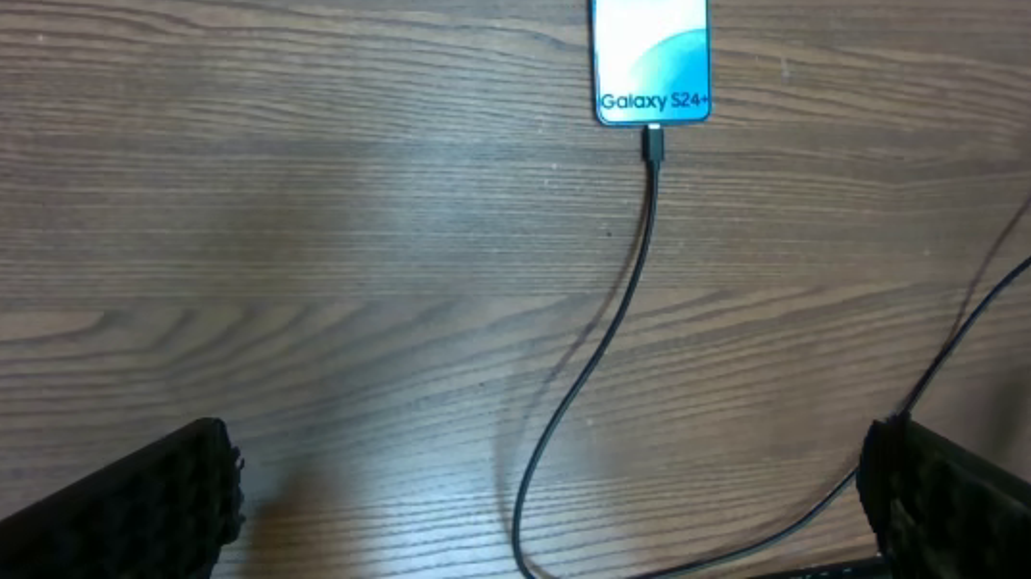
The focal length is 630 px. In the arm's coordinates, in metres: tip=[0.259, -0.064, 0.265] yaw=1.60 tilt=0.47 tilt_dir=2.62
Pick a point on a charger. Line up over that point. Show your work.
Charger: pixel (651, 202)
Where the gripper would land: (410, 262)
Gap right in the image ≈ 0.145 m
Gap up in the image ≈ 0.037 m
Image right, in the arm's axes = (cos(yaw), sin(yaw)) = (cos(1.60), sin(1.60)) = (-0.029, 1.000)
Image up, in the arm's axes = (-sin(yaw), cos(yaw)) = (-1.000, -0.029)
Move = gap right · image right + gap up · image up = 0.145 · (-0.029, 1.000) + 0.037 · (-1.000, -0.029) = (-0.041, 0.144) m
New position = tip + move = (0.259, -0.064) + (-0.041, 0.144) = (0.218, 0.080) m
Distance to move = √((-0.041)² + 0.144²) = 0.150 m
Lined up before moving (within 0.02 m)? 0.150 ≥ 0.02, so no
